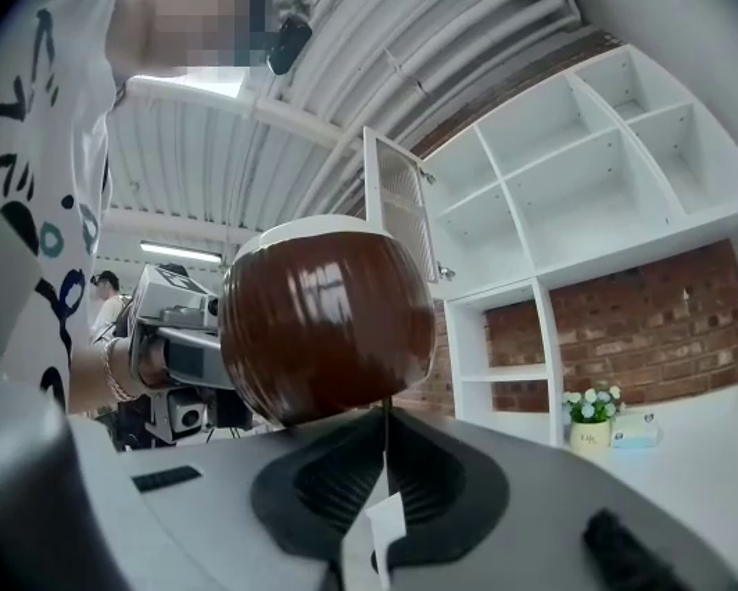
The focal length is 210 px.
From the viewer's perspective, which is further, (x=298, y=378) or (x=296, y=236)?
(x=296, y=236)

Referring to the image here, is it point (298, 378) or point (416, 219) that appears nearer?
point (298, 378)

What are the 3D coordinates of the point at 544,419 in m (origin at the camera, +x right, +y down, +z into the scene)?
(0.606, 0.432, 0.517)

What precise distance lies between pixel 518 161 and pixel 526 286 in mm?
632

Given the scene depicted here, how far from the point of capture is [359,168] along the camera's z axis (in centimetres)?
165.1

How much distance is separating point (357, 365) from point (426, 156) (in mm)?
1626

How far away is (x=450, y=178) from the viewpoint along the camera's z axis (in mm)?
903

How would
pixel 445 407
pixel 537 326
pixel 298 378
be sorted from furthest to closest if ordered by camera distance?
pixel 445 407 > pixel 537 326 > pixel 298 378

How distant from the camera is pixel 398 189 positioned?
69.4cm

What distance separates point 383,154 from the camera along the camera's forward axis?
707 millimetres

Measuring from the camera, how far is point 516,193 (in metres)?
0.578

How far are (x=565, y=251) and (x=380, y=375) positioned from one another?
84.0cm

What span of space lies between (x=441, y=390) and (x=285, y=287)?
1106mm

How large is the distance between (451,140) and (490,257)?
0.514 meters

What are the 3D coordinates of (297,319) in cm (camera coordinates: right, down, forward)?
(-2.8, 0.9, 7.9)

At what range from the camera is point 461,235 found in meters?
0.854

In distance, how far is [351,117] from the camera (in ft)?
4.940

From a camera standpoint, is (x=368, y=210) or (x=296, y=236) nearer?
(x=296, y=236)

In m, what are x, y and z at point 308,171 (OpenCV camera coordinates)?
(-0.665, -1.344, 2.070)

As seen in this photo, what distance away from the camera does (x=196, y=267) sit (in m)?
3.775

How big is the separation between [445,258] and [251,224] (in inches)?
122.50

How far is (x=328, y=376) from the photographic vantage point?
71 millimetres

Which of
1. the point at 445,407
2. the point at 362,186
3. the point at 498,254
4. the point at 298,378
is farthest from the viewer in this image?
the point at 362,186
